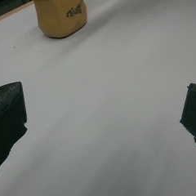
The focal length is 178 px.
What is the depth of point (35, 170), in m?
0.141
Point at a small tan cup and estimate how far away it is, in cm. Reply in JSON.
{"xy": [60, 17], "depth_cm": 26.3}
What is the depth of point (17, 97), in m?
0.088
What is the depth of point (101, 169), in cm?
13.2
